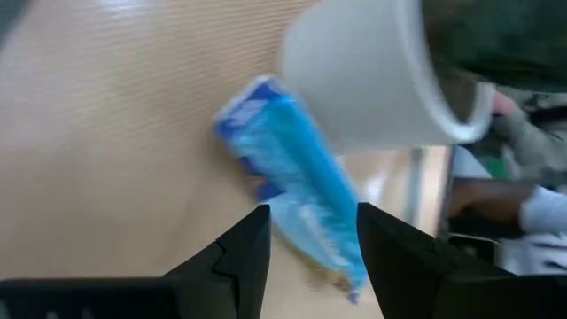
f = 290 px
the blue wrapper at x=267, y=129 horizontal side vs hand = left
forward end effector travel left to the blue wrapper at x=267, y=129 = 2.0 cm
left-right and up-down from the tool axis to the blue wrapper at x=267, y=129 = left 1.8 cm, up 2.8 cm
